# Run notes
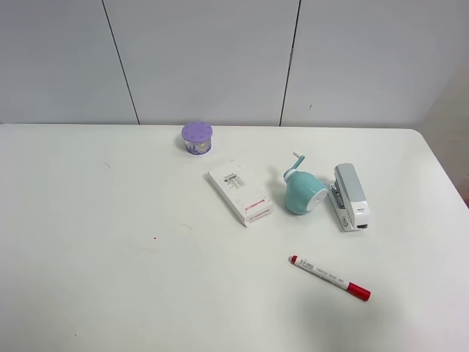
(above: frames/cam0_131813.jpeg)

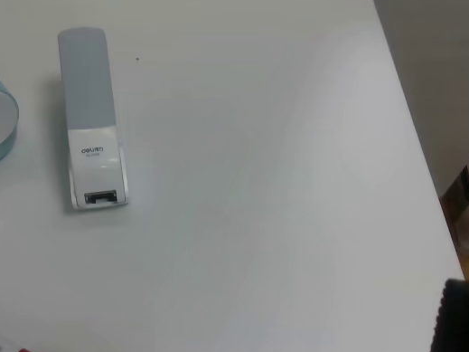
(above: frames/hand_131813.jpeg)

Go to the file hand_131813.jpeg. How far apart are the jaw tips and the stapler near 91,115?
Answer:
0.303 meters
